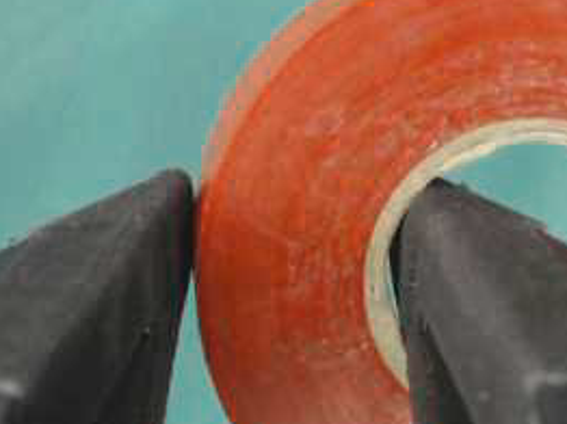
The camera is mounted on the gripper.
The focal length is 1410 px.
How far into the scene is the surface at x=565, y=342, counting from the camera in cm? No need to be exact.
About 10 centimeters.

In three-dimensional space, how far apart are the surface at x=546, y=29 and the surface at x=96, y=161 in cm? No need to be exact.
Best guess: 19 centimeters.

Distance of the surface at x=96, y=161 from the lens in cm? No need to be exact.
32 centimeters.

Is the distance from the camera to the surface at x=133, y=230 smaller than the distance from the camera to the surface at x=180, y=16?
yes

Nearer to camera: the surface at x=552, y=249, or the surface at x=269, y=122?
The surface at x=552, y=249 is the nearer one.

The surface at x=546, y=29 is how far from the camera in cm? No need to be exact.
Somewhere near 14 centimeters.

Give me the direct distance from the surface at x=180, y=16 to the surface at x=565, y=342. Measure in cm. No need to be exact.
It comes to 23 centimeters.

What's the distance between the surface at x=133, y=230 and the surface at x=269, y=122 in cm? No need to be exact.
Somewhere around 2 centimeters.

